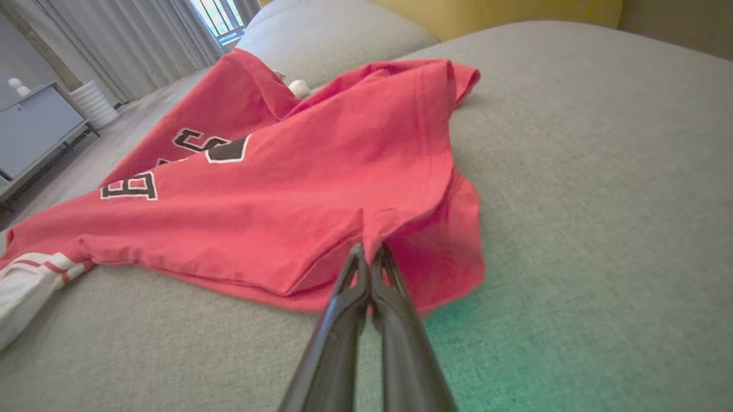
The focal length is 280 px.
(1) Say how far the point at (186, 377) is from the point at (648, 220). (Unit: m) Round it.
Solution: 0.23
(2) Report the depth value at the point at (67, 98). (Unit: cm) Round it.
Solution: 215
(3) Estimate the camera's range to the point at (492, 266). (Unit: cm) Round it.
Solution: 13
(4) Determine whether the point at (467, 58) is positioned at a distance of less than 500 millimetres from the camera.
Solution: yep
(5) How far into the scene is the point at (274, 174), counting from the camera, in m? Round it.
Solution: 0.20
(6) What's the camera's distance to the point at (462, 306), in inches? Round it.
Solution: 5
